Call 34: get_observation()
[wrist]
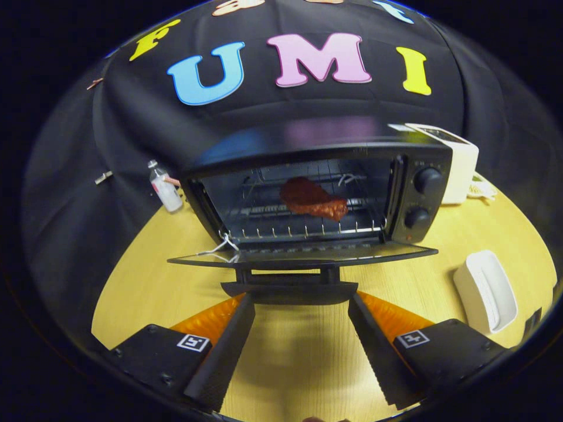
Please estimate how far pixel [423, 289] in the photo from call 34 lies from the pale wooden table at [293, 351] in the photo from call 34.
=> 19.4 centimetres
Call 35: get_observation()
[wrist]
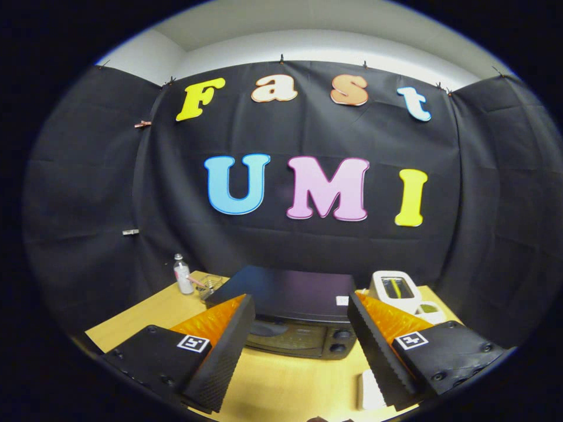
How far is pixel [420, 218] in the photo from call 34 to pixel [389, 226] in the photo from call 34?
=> 4.8 centimetres
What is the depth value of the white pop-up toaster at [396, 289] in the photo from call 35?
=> 41.3 centimetres
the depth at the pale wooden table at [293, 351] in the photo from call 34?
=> 16.7 centimetres
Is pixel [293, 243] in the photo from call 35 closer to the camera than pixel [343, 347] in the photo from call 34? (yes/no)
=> no
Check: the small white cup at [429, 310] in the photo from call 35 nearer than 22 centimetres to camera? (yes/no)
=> no
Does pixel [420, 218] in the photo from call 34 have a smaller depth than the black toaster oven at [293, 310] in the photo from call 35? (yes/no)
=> yes
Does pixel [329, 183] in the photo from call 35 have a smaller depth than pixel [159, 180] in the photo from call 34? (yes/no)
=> no
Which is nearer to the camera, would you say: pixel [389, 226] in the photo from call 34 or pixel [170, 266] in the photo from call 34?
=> pixel [389, 226] in the photo from call 34
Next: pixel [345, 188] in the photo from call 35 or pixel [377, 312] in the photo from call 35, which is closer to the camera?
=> pixel [377, 312] in the photo from call 35
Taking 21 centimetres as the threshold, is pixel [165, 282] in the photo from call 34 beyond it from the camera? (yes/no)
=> yes
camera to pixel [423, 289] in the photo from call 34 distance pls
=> 18.6 centimetres
